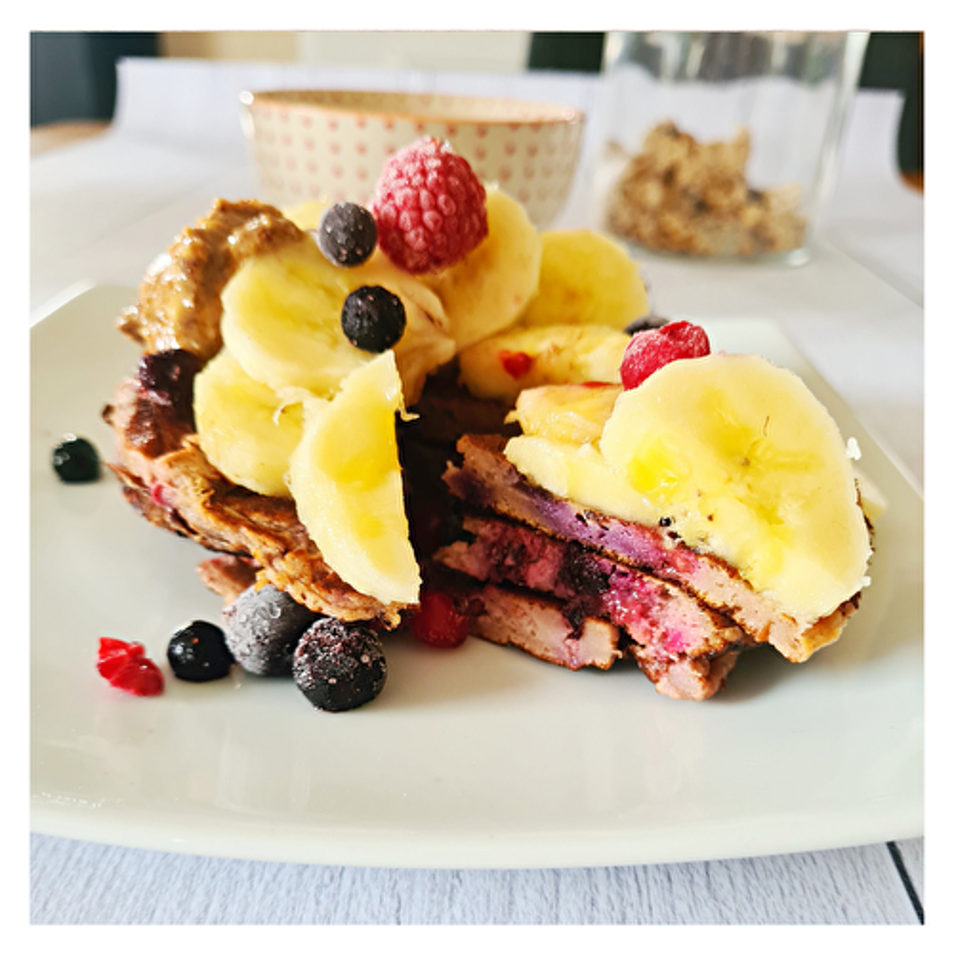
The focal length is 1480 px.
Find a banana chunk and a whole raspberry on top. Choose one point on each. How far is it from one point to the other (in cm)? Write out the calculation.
Banana chunk: at (357, 483), depth ≈ 23.5 cm
Whole raspberry on top: at (428, 207), depth ≈ 25.7 cm
Difference in the image plane ≈ 4.9 cm
Depth difference = 25.7 - 23.5 = 2.2 cm
Distance = sqrt(difference in the image plane^2 + depth difference^2) = sqrt(4.9^2 + 2.2^2) = 5.4 cm
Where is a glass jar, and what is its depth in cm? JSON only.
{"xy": [724, 140], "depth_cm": 45.0}
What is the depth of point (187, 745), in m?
0.216
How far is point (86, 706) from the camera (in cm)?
22.2
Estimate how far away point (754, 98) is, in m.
0.450
